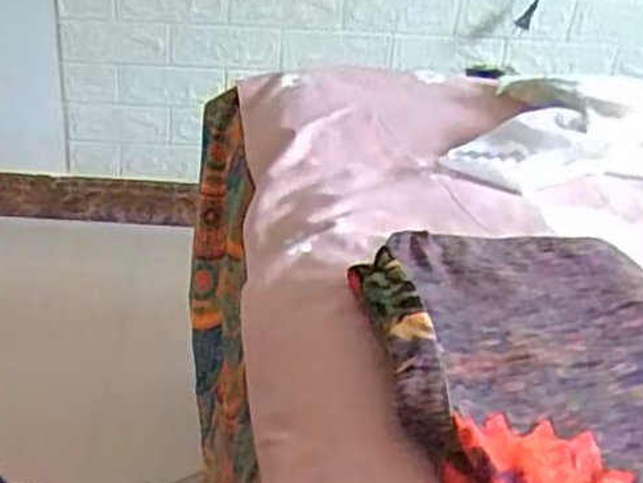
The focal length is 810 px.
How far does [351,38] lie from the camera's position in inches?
61.97

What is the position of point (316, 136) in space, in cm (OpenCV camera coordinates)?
(-0.7, -10.9, 87.0)

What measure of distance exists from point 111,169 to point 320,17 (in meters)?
0.494

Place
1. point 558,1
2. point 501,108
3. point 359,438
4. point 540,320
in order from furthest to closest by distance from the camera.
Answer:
point 558,1, point 501,108, point 540,320, point 359,438

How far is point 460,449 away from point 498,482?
35mm

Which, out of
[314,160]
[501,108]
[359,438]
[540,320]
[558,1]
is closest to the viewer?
[359,438]

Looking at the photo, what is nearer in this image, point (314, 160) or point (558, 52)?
point (314, 160)

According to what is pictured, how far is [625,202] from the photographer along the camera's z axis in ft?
2.866

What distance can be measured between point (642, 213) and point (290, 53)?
0.917 m

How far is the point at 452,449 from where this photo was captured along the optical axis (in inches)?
19.31

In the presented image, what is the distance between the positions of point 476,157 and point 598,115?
154 millimetres

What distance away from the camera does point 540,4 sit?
5.098ft

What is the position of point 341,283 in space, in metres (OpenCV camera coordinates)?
(0.015, 0.034, 0.656)

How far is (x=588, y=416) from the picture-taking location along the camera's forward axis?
1.716 feet

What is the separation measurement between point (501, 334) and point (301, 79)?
50.8 cm

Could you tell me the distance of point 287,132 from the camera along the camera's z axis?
2.818ft

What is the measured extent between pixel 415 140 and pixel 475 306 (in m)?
0.327

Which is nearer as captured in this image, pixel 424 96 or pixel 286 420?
pixel 286 420

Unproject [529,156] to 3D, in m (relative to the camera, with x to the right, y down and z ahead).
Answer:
(0.206, -0.084, 0.863)

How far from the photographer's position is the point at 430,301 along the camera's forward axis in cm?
60.3

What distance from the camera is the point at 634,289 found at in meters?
0.633

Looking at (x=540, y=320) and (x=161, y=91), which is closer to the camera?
(x=540, y=320)

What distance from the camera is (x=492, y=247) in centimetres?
67.0
